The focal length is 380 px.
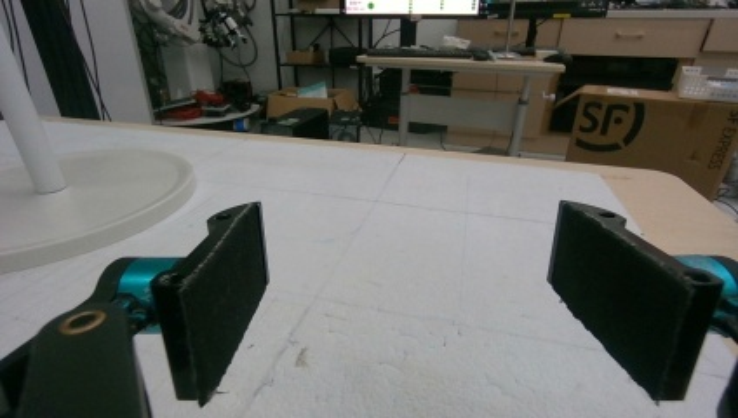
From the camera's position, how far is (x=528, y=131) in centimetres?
224.9

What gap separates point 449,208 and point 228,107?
2.71m

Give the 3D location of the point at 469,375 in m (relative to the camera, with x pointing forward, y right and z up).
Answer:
(0.163, 0.044, -0.072)

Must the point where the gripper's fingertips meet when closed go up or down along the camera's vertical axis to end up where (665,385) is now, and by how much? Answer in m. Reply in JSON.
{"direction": "down", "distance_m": 0.024}

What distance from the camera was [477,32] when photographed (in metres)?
2.19

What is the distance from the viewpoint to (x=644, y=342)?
2.86 inches

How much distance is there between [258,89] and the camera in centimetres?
318.7

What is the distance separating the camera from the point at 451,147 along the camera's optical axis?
246.5 cm

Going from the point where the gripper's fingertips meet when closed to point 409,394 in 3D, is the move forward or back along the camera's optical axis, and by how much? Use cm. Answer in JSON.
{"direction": "forward", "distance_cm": 4.2}

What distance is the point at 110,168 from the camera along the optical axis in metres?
0.35

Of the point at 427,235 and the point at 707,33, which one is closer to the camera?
the point at 427,235

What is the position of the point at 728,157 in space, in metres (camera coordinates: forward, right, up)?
(1.273, 1.223, 0.176)

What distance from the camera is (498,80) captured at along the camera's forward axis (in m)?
2.28

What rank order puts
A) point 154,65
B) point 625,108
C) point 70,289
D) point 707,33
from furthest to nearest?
point 154,65
point 707,33
point 625,108
point 70,289

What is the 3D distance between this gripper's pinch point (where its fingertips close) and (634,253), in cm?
5.8

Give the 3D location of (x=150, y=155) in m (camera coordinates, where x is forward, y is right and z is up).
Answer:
(0.373, -0.216, 0.053)

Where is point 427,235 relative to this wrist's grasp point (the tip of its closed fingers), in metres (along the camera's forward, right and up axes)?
(0.154, 0.033, -0.010)

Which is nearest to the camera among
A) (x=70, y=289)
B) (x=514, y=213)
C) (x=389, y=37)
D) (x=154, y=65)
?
(x=70, y=289)

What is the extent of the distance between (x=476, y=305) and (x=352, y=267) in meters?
0.08

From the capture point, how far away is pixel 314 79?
10.276ft

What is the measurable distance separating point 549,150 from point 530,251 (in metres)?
2.25

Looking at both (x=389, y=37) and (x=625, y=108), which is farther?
(x=389, y=37)

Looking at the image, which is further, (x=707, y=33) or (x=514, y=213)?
(x=707, y=33)

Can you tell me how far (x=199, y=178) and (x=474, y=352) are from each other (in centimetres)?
29.2

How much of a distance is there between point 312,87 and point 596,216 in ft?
9.31

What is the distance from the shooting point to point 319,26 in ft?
9.93

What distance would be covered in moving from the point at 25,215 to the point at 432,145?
2321mm
